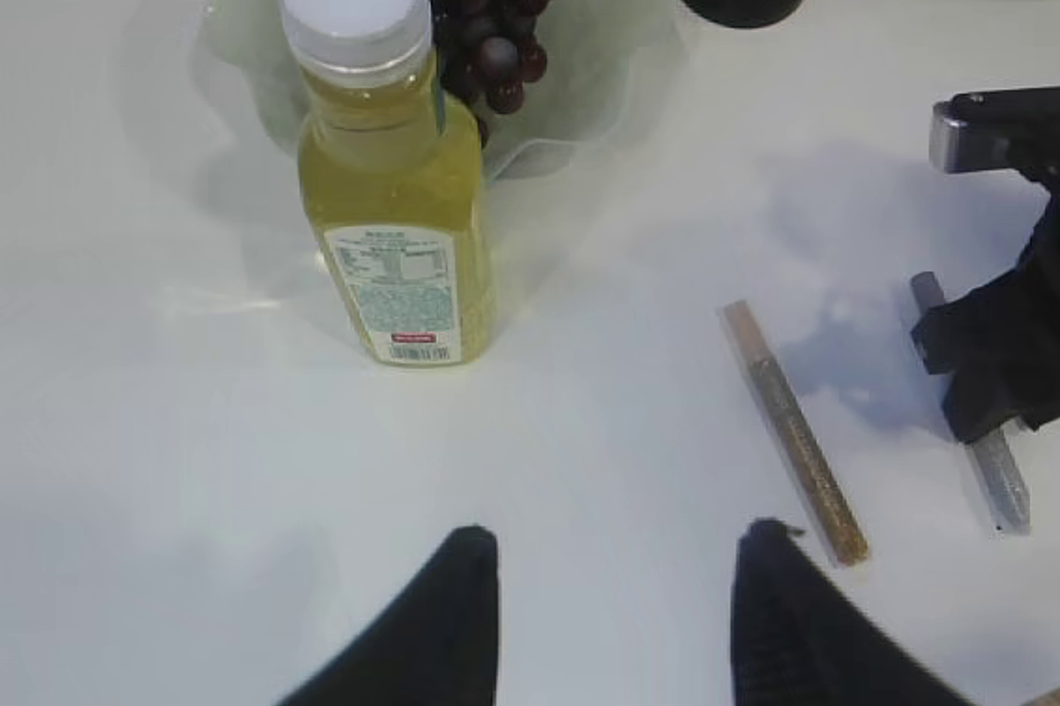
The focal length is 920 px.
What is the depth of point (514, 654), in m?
0.377
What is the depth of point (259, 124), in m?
0.471
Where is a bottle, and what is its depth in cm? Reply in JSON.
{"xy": [388, 147], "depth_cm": 28.9}
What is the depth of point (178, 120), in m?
0.469
